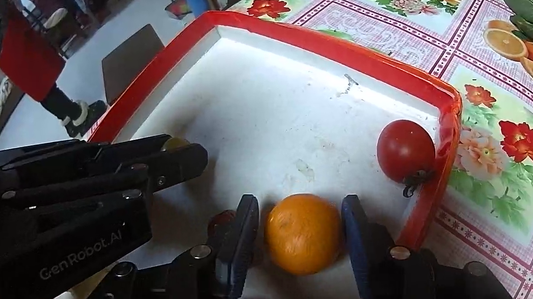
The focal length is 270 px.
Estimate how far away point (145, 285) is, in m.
0.060
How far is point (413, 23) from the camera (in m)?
0.197
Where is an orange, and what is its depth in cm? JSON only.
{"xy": [303, 234], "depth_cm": 9.6}
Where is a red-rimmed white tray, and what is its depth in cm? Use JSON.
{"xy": [299, 32], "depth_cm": 16.3}
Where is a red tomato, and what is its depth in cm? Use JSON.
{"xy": [406, 150], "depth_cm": 11.4}
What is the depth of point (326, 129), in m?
0.155
